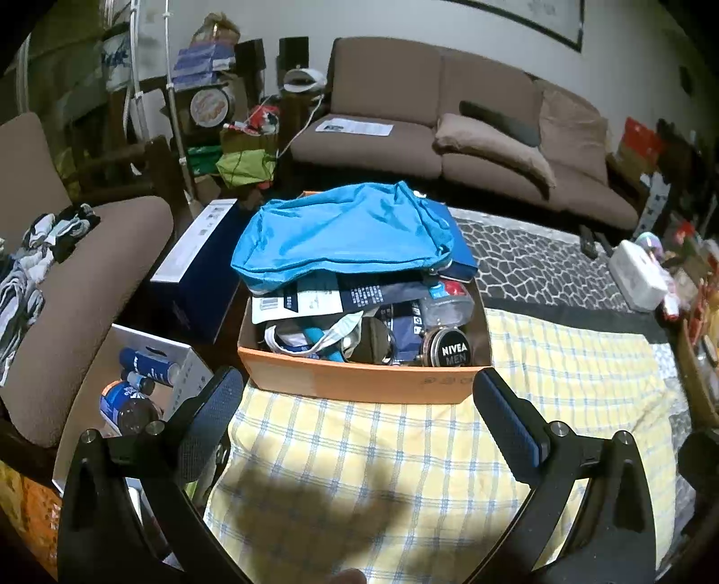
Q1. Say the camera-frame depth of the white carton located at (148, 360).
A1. 444 mm.

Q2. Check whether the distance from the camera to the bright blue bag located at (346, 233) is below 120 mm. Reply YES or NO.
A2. NO.

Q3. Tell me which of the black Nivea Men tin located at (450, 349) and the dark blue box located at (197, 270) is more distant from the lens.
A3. The dark blue box.

